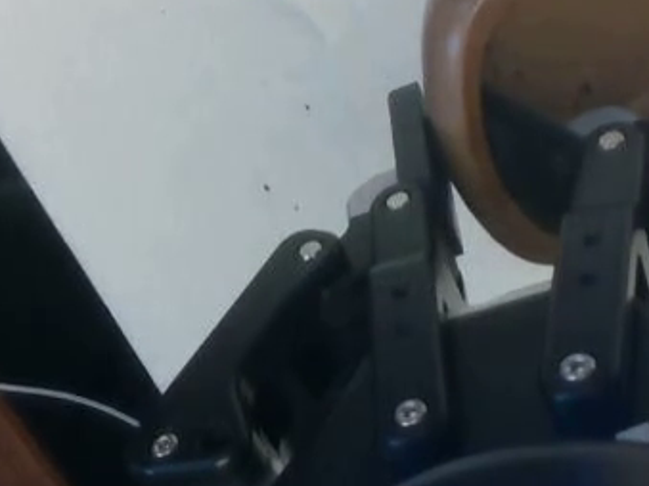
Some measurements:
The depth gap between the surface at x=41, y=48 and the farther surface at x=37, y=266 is 19.0 centimeters.
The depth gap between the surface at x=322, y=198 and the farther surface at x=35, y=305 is 21.5 centimeters.
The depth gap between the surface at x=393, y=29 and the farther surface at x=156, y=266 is 17.1 centimeters.
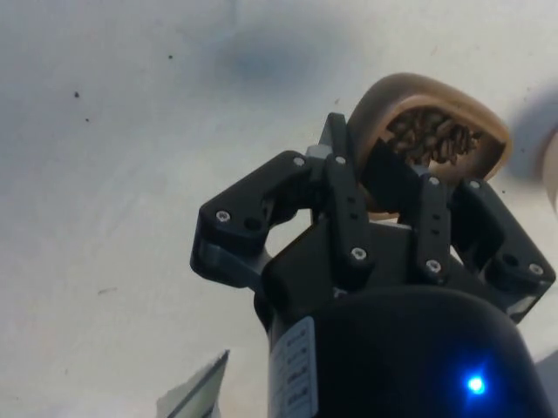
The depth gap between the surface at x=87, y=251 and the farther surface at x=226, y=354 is 13.8 centimeters.
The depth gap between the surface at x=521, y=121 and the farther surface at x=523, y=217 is 8.3 centimeters.
